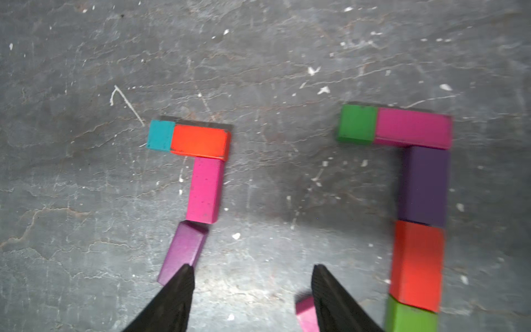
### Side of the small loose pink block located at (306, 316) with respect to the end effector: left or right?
Right

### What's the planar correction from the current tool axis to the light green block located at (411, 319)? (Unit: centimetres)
12.4 cm to the right and 8.0 cm down

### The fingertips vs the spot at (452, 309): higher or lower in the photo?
Higher

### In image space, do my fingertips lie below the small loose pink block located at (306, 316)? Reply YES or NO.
NO

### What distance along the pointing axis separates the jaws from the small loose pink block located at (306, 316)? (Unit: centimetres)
About 2.7 cm

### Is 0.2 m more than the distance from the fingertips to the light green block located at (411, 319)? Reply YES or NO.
YES

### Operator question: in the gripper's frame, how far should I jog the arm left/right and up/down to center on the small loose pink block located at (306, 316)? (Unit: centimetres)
4.3 cm to the right and 9.2 cm down

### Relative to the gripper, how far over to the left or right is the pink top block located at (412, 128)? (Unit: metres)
0.136 m to the right

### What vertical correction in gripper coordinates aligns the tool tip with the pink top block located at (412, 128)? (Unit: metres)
0.043 m up

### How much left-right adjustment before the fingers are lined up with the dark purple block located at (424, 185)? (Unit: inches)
5.5 in to the right

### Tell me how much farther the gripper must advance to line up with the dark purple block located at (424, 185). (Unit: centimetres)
About 7.2 cm

